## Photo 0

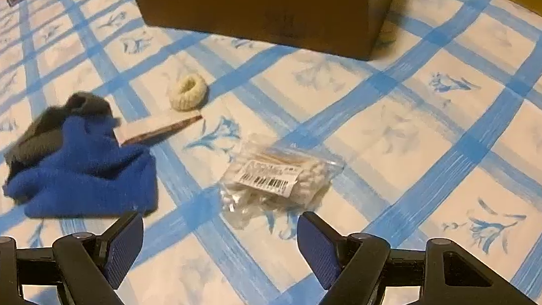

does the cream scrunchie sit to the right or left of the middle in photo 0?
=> left
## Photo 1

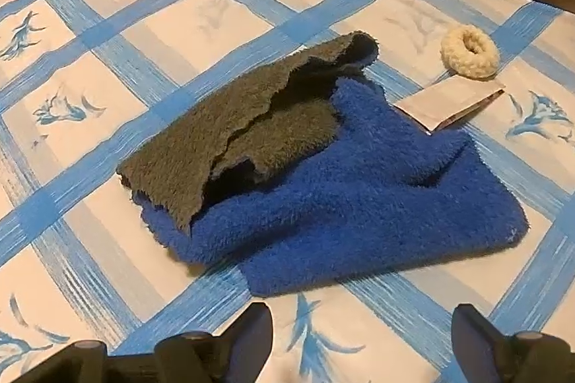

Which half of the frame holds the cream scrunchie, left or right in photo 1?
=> right
